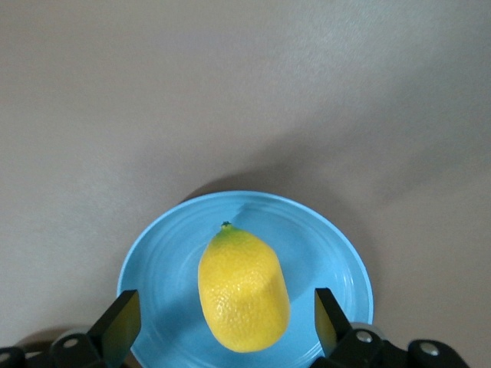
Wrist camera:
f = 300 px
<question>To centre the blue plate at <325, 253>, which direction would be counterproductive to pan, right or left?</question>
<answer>left</answer>
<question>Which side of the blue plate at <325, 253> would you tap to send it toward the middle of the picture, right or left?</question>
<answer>right</answer>
